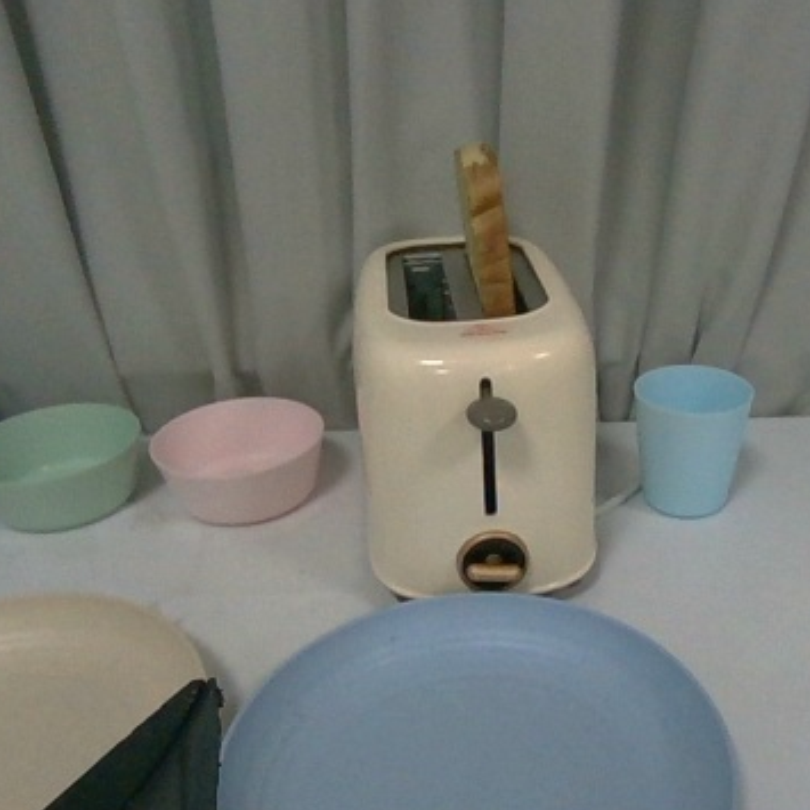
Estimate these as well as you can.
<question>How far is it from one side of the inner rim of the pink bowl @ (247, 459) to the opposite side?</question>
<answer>107 mm.</answer>
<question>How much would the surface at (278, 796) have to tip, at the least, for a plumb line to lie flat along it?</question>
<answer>69 deg.</answer>
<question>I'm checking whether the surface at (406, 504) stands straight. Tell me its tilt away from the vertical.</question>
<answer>1 deg.</answer>
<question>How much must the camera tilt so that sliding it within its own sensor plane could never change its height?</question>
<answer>65 deg.</answer>
